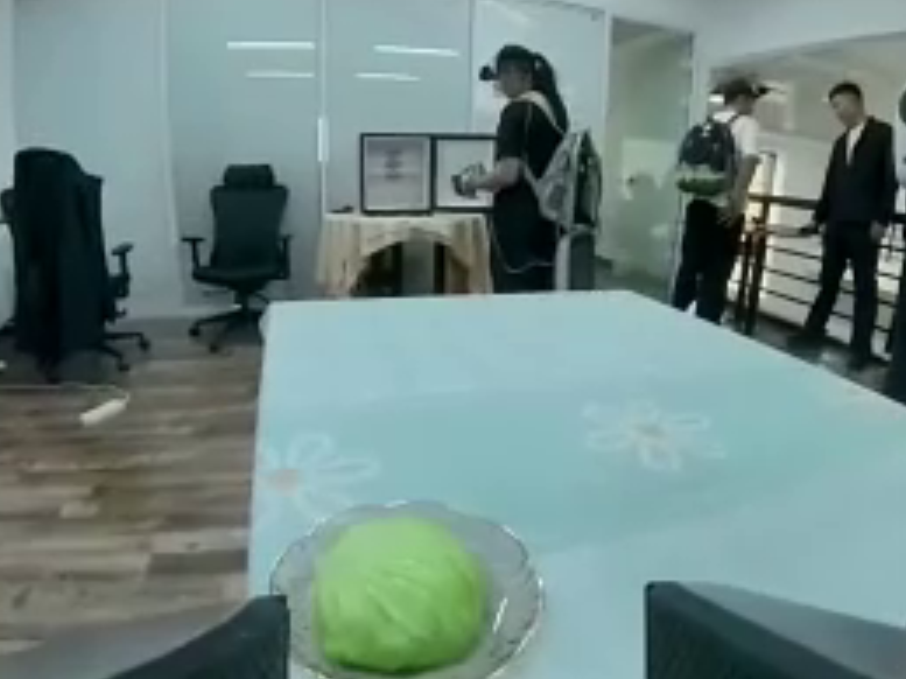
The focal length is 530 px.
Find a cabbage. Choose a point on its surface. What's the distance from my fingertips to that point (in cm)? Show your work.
Where the fingertips would meet: at (489, 593), depth ~ 11.0 cm
Cabbage: at (400, 596), depth ~ 26.0 cm
Forward = object depth - fingertip depth = 26.0 - 11.0 = 15.0 cm
Right of the fingertips ~ -3.6 cm
Down from the fingertips ~ 7.5 cm
Straight-line distance = sqrt(forward**2 + right**2 + down**2) = sqrt(15.0**2 + (-3.6)**2 + 7.5**2) = 17.2 cm
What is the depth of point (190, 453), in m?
1.832
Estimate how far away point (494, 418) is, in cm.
56.3
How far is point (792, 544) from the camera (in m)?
0.358
